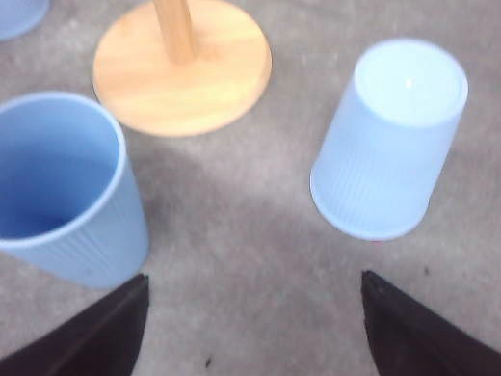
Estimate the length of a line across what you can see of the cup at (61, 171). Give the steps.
Physical size ≈ 8.2 cm
Edge pixels: (24, 261), (91, 101)
Apparent size = √((91 - 24)² + (261 - 101)²) = 173 px
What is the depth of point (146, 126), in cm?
33.4
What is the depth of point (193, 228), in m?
0.302
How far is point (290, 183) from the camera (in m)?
0.318
